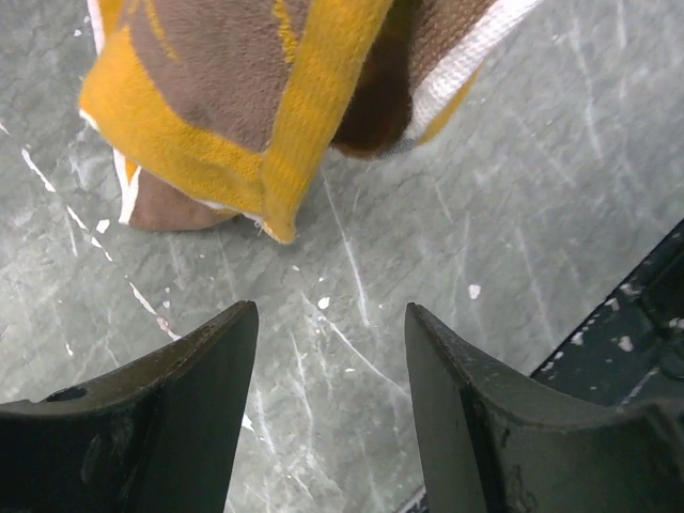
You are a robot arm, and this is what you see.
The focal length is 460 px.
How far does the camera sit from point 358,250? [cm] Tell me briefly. 30.7cm.
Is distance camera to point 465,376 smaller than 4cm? No.
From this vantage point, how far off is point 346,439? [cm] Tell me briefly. Close to 29.3cm.
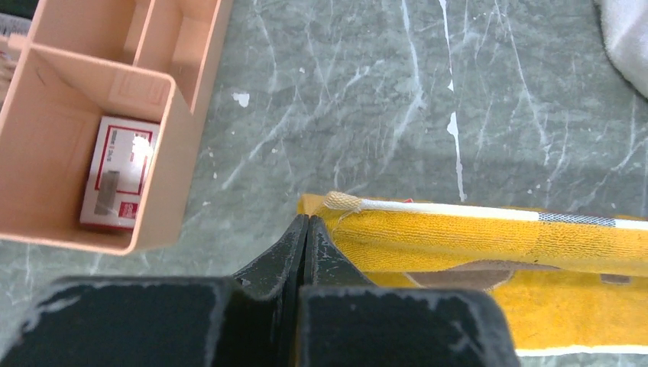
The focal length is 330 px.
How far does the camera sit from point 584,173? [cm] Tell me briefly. 30.8cm.
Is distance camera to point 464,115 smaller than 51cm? Yes.
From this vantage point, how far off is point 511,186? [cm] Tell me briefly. Close to 28.9cm.
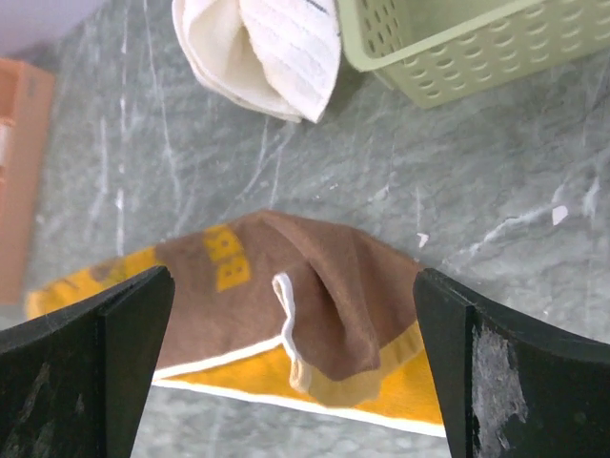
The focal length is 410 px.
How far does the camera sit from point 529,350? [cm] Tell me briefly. 7.2cm.
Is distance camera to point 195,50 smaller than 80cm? Yes.
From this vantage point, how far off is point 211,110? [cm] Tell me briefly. Close to 39.7cm.
